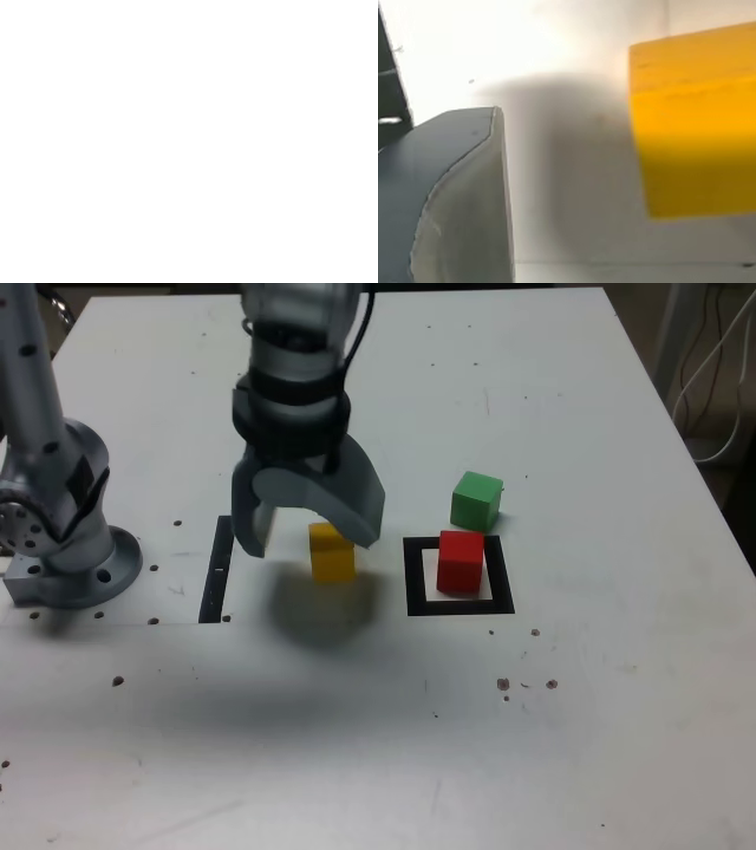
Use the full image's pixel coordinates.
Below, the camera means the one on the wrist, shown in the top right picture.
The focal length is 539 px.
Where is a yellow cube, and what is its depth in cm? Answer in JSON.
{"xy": [718, 120], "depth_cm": 13.1}
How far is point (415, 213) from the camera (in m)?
0.086
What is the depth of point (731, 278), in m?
0.205
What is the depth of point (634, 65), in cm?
15.2
